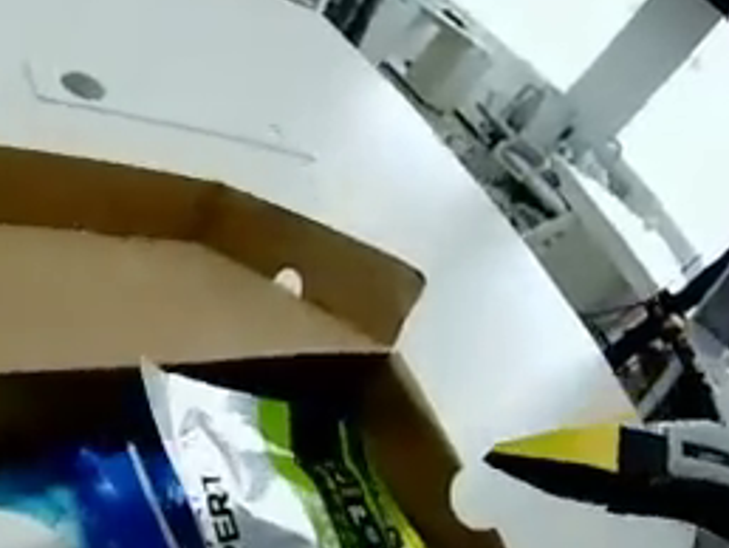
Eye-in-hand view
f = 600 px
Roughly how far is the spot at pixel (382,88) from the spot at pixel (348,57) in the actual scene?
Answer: The distance is about 9.1 centimetres.
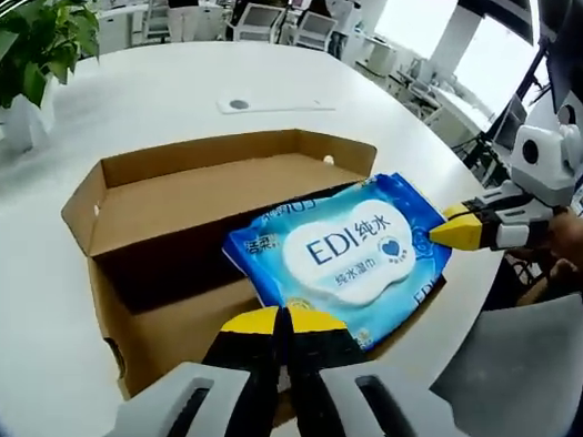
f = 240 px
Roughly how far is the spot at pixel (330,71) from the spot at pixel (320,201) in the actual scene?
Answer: The distance is about 80.9 centimetres.
